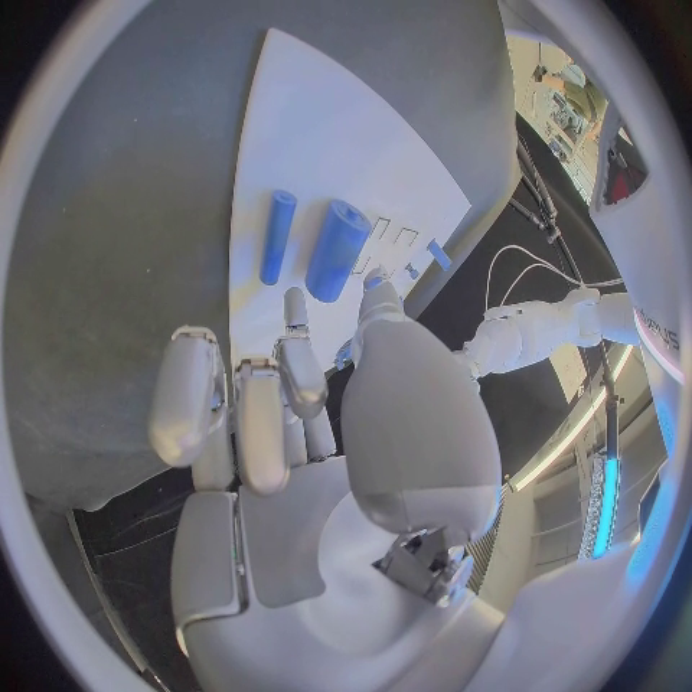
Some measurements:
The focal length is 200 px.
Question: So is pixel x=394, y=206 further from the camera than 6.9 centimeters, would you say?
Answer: Yes

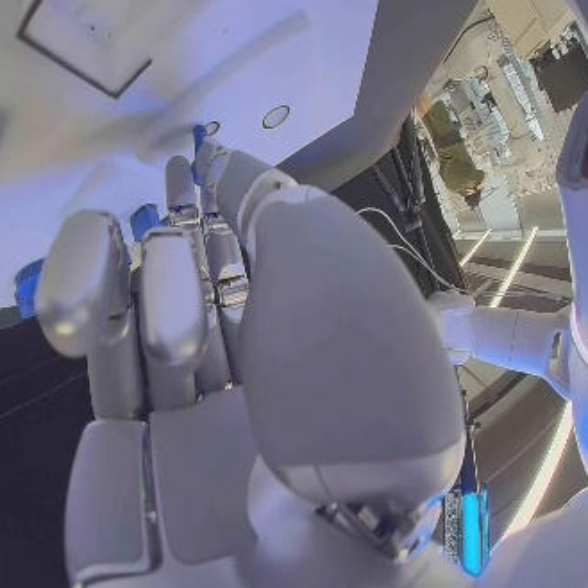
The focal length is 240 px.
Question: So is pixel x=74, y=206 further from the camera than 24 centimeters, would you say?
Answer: No

